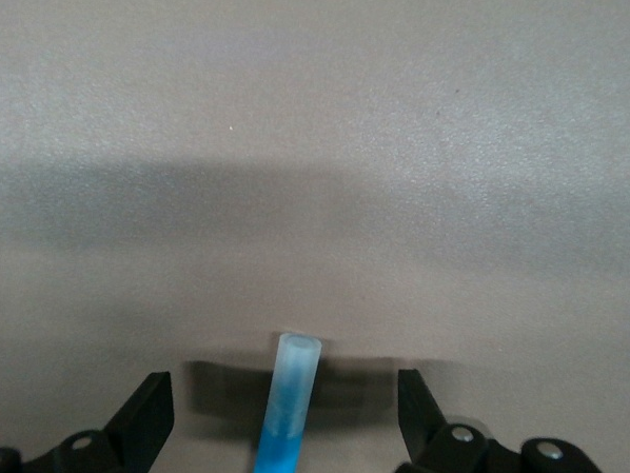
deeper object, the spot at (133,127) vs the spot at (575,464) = the spot at (133,127)
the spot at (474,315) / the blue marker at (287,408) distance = 8 centimetres
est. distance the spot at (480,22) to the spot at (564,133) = 5 centimetres
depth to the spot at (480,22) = 14 centimetres
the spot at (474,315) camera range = 15 centimetres
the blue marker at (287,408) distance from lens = 15 centimetres
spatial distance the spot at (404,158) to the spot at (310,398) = 10 centimetres
